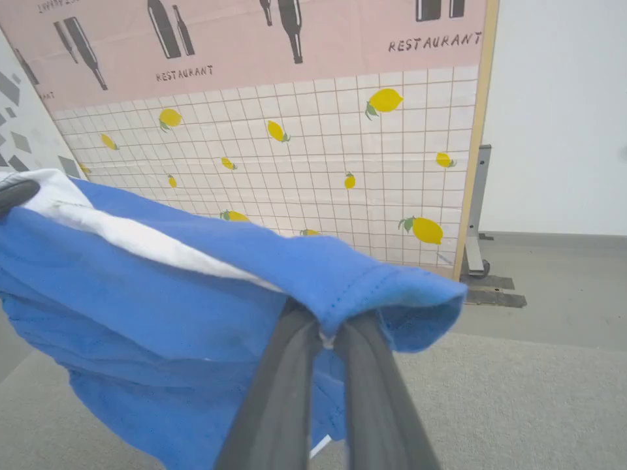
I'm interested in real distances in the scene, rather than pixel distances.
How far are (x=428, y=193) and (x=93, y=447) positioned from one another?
2.577 ft

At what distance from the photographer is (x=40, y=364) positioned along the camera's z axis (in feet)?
1.753

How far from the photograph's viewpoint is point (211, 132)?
88.5 cm

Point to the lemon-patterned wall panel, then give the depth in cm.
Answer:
(317, 164), 84.8 cm

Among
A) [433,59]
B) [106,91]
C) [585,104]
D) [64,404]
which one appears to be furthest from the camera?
[106,91]

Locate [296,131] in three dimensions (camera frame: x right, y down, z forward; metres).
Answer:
(-0.039, -0.260, 0.810)

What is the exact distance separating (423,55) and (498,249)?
680 millimetres

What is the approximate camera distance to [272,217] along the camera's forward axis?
101.1 centimetres

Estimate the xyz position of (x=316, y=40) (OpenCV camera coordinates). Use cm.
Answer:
(0.8, -40.8, 67.0)

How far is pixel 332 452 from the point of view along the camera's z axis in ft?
1.104

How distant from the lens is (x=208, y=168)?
96.9 cm

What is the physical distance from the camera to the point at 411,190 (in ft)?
2.653

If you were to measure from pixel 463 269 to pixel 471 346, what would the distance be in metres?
0.561

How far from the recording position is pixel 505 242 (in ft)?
3.328

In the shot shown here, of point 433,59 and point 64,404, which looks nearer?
point 64,404

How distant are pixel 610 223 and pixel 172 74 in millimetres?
1256

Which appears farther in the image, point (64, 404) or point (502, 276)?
point (502, 276)

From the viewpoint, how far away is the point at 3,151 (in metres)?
1.208
